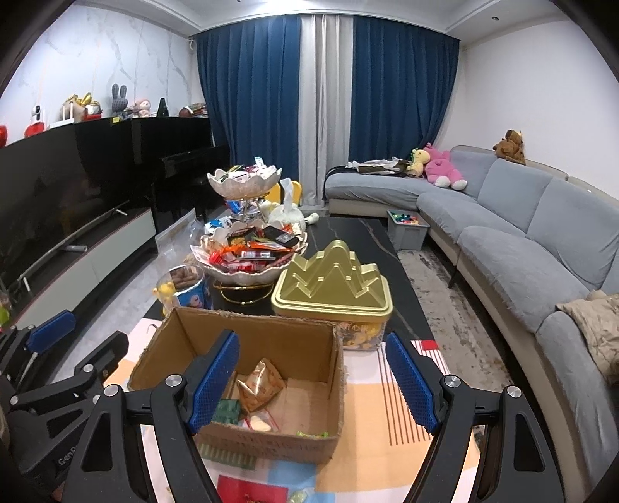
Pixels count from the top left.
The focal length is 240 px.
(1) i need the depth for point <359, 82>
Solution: It's about 196.8 centimeters away.
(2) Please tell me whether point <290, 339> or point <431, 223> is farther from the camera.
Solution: Point <431, 223> lies farther out.
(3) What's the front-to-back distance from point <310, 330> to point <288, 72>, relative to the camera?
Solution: Looks like 159.7 centimeters.
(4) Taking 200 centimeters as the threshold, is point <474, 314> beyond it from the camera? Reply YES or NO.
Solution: NO.
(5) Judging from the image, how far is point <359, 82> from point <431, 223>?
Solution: It comes to 175.5 centimeters.
